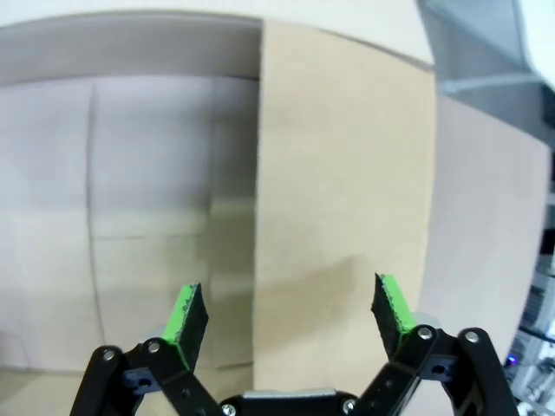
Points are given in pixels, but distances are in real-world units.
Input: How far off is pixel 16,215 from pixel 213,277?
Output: About 16.9 centimetres.
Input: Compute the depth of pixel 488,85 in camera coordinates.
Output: About 140.9 centimetres.
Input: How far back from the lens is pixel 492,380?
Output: About 6.9 centimetres.
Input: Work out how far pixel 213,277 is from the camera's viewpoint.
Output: About 24.5 centimetres.
